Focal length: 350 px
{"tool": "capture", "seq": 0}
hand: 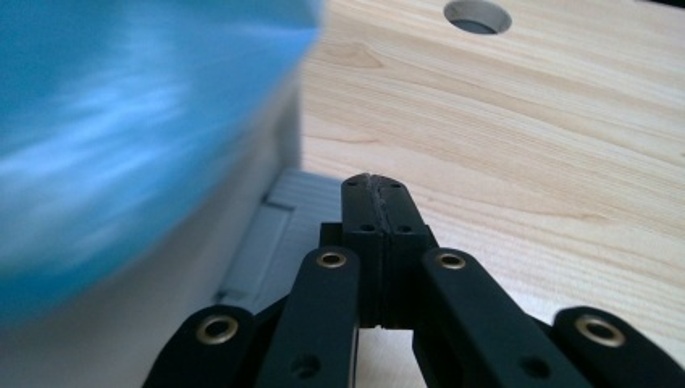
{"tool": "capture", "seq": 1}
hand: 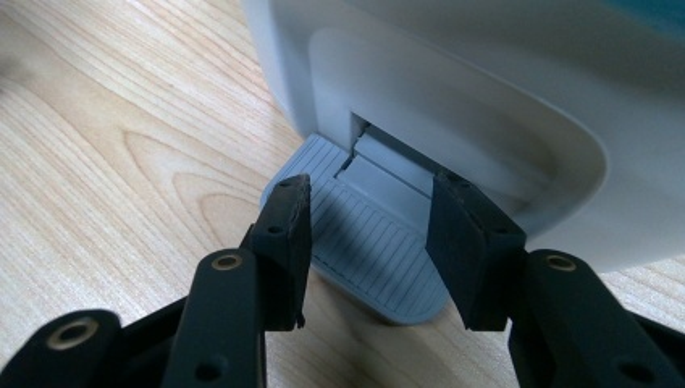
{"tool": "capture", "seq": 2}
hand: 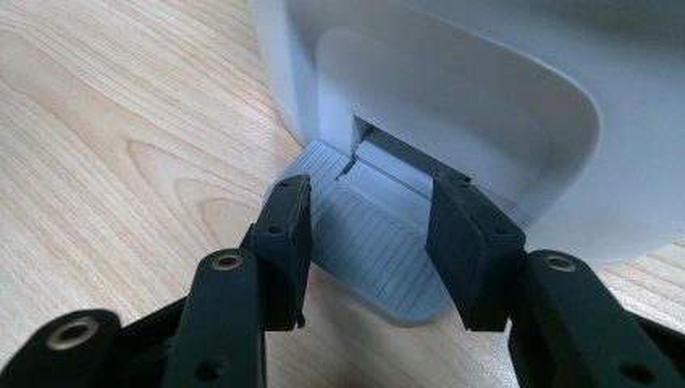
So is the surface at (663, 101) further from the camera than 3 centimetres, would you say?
Yep
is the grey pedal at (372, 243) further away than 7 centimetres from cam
Yep
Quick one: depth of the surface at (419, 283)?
Approx. 10.8 centimetres
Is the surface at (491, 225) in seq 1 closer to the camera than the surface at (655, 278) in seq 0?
Yep
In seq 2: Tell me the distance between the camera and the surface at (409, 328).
Approx. 10.9 centimetres
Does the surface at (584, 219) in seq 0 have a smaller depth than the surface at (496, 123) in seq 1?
Nope
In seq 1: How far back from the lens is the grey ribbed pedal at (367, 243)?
Approx. 11.1 centimetres
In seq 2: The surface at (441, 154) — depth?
Approx. 8.6 centimetres
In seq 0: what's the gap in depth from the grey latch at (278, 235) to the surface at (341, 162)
Approx. 6.9 centimetres
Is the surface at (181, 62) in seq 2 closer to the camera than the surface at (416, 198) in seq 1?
Nope
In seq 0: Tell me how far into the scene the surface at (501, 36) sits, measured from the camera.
Approx. 24.5 centimetres
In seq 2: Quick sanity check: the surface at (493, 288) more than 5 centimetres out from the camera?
Yep
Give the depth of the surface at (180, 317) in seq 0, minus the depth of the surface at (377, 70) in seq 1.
2.7 centimetres
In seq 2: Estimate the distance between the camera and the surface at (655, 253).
Approx. 12.4 centimetres
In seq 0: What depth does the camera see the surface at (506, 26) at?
Approx. 25.6 centimetres
